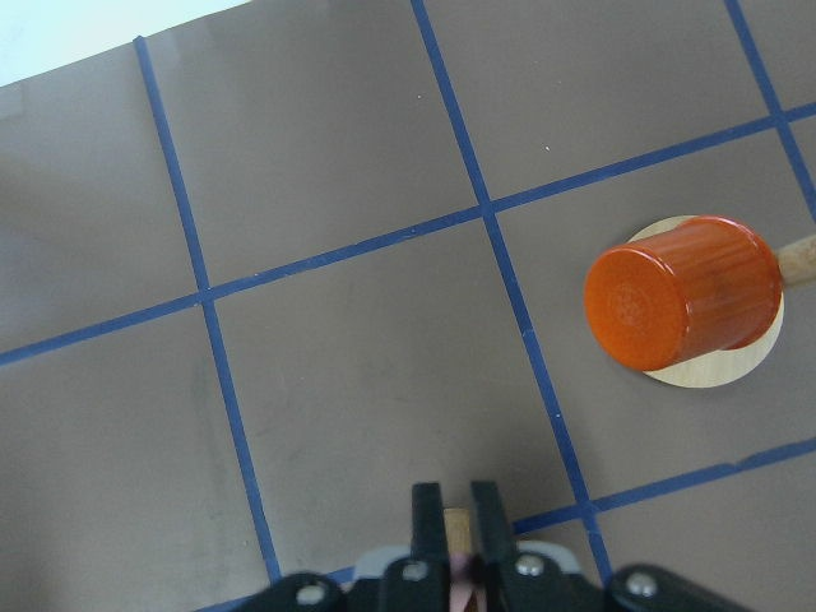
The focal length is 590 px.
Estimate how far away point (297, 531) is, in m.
0.45
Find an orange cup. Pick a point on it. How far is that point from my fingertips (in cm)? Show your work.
Where the fingertips would meet: at (454, 519), depth ≈ 16.0 cm
Orange cup: at (692, 290), depth ≈ 27.8 cm
Forward = object depth - fingertip depth = 27.8 - 16.0 = 11.8 cm
Right of the fingertips ≈ 12.1 cm
Down from the fingertips ≈ -6.5 cm
Distance = √(forward² + right² + down²) = √(11.8² + 12.1² + (-6.5)²) = 18.1 cm
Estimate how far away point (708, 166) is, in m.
0.46
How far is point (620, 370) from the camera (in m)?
0.45
